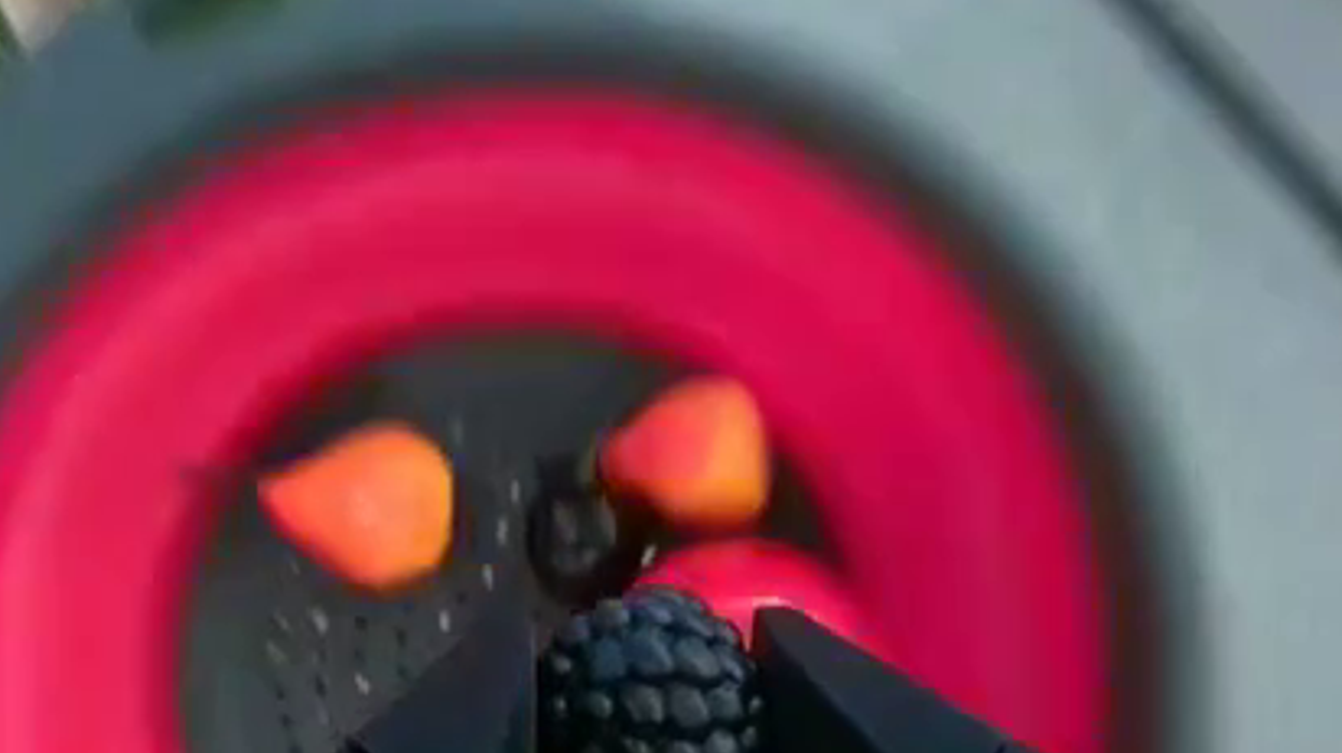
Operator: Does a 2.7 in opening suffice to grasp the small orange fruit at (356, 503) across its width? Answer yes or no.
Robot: Yes.
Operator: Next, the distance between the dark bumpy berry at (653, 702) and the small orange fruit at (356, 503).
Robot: Approximately 4.7 in.
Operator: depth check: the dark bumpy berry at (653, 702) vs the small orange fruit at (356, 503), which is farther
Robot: The small orange fruit.
